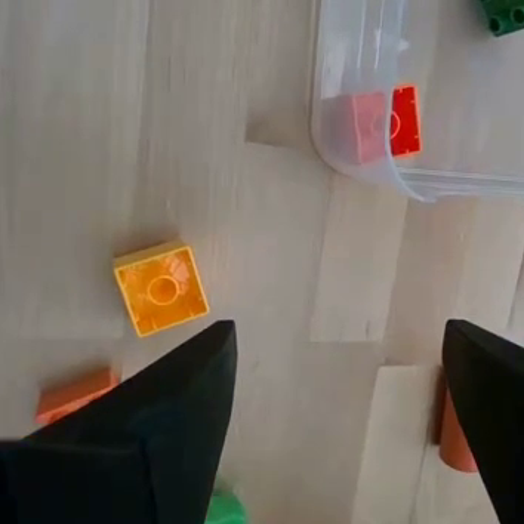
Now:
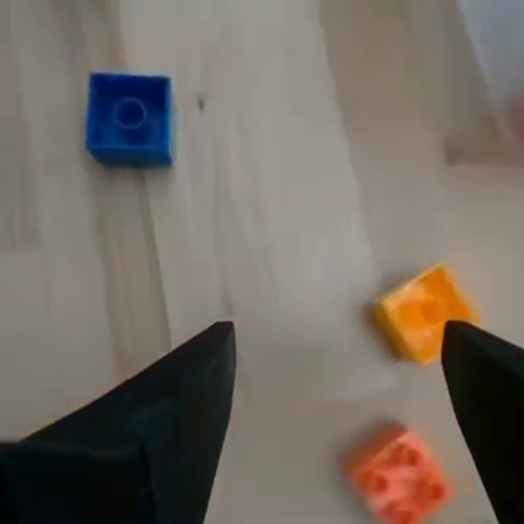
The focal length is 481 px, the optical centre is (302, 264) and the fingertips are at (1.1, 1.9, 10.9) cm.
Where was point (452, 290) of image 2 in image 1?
[191, 273]
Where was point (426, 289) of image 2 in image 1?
[167, 265]
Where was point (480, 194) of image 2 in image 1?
[267, 181]
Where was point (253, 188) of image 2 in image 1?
[11, 100]
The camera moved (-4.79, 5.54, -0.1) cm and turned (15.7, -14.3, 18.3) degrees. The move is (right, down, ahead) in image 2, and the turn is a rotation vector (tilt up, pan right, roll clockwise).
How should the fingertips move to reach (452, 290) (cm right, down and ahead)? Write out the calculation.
In image 1: (191, 273)
Lens distortion: small
Corrected for the turn = (191, 273) rotated by (-15.7, 14.3, -18.3) degrees = (339, 422)
Shift in y = 422 - 290 = 132 px
Pixels from centre = 422 - 264 = 158 px
Depth = (focal length * move down - pixels from centre * move ahead) / shift = (481 * 5.54 - 158 * (-0.1)) / 132 = (2664.74 - (-15.8)) / 132 = 2680.54 / 132 = 20.3 cm
Right of the camera = (x - centre x) * depth / focal length = (452 - 302) * 20.3 / 481 = 6.3 cm
Down from the camera = (y - centre y) * depth / focal length = (290 - 264) * 20.3 / 481 = 1.1 cm
Offset = (right, down, depth) - fingertips = (6.3, 1.1, 20.3) - (1.1, 1.9, 10.9) = (5.2, -0.8, 9.4) cm
If I closed now, would that point be between the fingertips? no
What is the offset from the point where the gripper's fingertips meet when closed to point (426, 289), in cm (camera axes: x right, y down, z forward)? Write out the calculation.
In image 1: (167, 265)
Lens distortion: small
Corrected for the turn = (167, 265) rotated by (-15.7, 14.3, -18.3) degrees = (314, 421)
Shift in y = 421 - 289 = 132 px
Pixels from centre = 421 - 264 = 157 px
Depth = (focal length * move down - pixels from centre * move ahead) / shift = (481 * 5.54 - 157 * (-0.1)) / 132 = (2664.74 - (-15.7)) / 132 = 2680.44 / 132 = 20.3 cm
Right of the camera = (x - centre x) * depth / focal length = (426 - 302) * 20.3 / 481 = 5.2 cm
Down from the camera = (y - centre y) * depth / focal length = (289 - 264) * 20.3 / 481 = 1.1 cm
Offset = (right, down, depth) - fingertips = (5.2, 1.1, 20.3) - (1.1, 1.9, 10.9) = (4.1, -0.8, 9.4) cm
If I closed now, would that point be between the fingertips? no
